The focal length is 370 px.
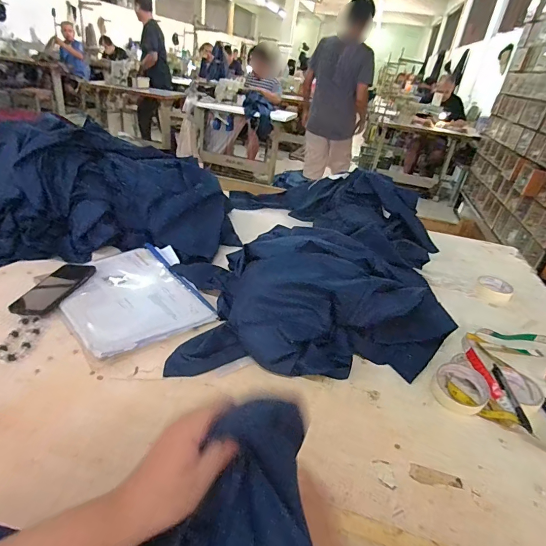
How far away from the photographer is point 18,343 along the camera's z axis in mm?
590

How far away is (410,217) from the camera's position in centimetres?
104.8

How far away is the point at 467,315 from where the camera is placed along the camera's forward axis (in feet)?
2.706

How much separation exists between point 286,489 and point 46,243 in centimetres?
83.2

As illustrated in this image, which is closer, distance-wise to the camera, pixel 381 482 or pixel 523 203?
pixel 381 482

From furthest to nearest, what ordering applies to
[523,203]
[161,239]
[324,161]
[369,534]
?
[324,161] → [523,203] → [161,239] → [369,534]

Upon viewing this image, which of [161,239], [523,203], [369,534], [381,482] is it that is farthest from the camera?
[523,203]

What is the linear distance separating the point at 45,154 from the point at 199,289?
1.855 ft

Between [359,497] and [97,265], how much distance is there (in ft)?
2.193

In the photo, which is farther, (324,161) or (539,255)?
(324,161)

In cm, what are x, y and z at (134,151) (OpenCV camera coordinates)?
(-39.5, -34.7, 104.6)

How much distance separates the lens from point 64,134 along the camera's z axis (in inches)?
38.82

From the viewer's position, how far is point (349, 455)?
0.496 m

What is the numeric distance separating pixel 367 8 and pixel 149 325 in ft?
7.850

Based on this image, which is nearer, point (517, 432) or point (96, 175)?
point (517, 432)

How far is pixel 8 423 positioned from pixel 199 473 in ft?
1.206

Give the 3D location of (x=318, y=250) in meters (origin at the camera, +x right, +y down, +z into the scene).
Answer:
(0.087, -0.044, 0.703)

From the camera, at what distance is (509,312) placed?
85.6 centimetres

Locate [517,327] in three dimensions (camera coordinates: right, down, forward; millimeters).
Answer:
(537, 119, 805)

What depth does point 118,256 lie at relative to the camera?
83.3cm

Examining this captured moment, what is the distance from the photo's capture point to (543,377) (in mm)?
668

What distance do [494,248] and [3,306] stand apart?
130.7 centimetres

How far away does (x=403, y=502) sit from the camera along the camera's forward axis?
0.447 meters
